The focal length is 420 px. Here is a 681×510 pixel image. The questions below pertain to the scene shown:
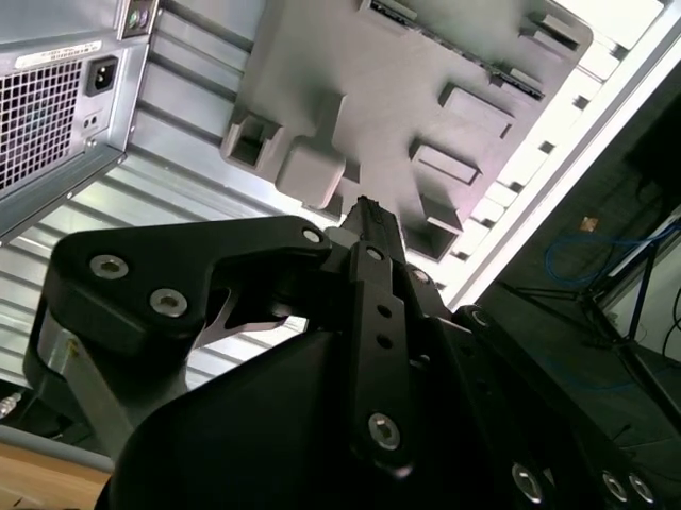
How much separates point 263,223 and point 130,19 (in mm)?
232

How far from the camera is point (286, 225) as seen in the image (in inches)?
4.60

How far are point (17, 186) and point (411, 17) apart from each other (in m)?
0.265

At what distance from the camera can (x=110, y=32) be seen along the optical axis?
24.8cm

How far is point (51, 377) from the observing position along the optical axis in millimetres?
83

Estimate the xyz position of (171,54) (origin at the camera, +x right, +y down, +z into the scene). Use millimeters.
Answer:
(-127, -149, 317)

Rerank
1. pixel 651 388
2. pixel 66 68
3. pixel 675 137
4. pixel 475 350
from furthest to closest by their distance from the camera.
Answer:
pixel 675 137, pixel 651 388, pixel 66 68, pixel 475 350

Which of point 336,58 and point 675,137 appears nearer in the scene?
point 336,58

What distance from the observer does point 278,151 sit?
0.345m

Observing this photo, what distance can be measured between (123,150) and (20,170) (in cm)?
11.0

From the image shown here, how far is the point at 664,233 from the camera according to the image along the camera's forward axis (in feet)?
3.284

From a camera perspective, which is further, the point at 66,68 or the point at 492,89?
the point at 492,89

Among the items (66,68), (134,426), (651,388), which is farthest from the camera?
(651,388)

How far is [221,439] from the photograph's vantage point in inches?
2.37

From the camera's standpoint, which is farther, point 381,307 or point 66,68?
point 66,68

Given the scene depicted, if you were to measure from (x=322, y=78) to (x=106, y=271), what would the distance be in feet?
0.902

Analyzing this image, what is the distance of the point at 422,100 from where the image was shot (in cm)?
31.9

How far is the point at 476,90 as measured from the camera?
31.4 cm

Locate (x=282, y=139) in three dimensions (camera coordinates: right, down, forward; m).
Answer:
(-0.046, -0.090, 0.340)

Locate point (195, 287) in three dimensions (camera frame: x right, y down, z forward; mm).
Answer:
(-28, 7, 82)

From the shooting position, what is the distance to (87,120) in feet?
0.985

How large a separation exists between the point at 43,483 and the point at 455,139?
1004 millimetres

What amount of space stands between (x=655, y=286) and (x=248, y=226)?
1450 mm
